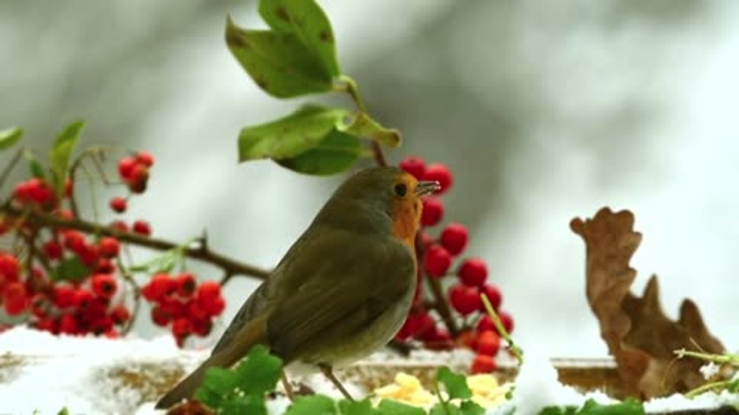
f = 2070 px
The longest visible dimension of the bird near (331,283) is 120 mm.
